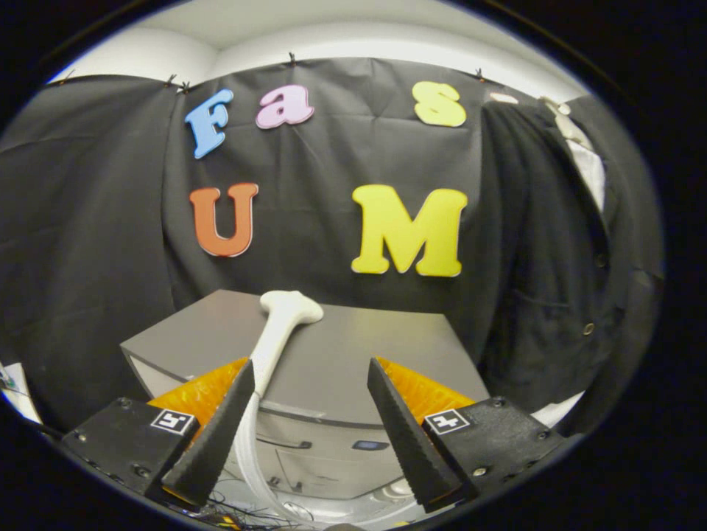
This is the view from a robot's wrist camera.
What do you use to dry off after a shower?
A towel
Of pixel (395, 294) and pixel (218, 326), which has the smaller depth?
pixel (218, 326)
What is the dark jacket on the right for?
Wearing over a shirt
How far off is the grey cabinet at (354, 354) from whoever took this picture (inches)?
12.2 in
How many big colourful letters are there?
Five
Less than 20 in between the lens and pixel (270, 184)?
no
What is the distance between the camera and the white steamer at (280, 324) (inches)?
11.9 in
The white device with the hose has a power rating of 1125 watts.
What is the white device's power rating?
1125 watts
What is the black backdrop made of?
Fabric
